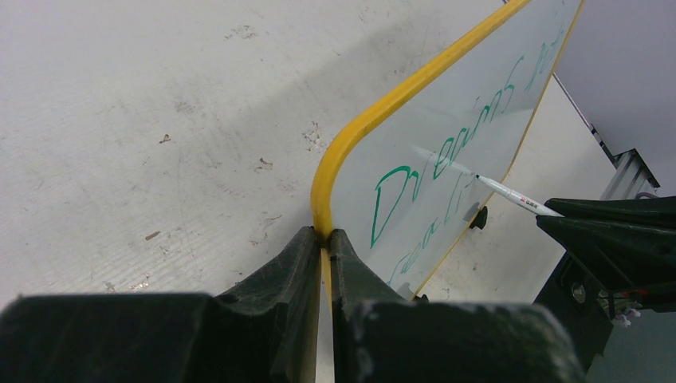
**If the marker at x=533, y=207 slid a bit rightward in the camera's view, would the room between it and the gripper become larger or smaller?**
Larger.

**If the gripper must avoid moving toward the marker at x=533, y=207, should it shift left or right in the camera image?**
Left.

